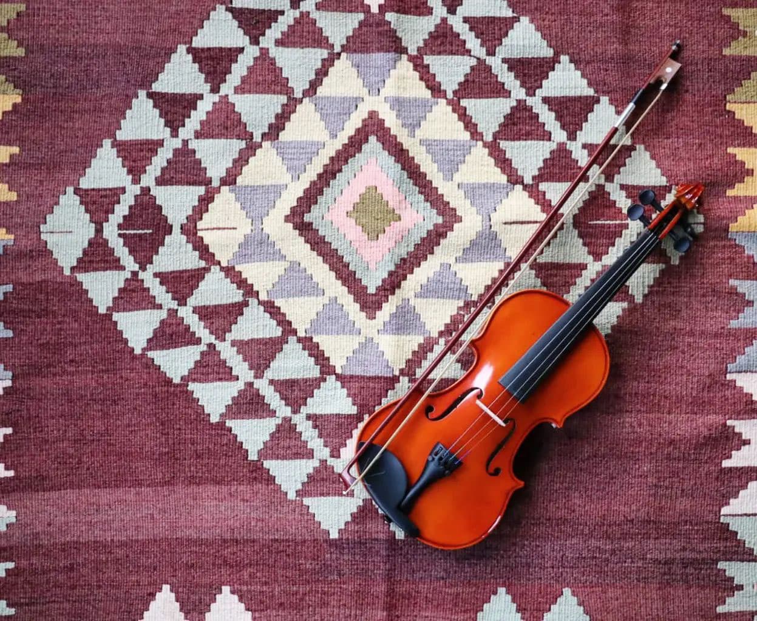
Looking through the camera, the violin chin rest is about 1.27 metres away.
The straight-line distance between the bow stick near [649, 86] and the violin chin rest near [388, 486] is 0.63 metres.
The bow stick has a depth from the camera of 1.37 metres.
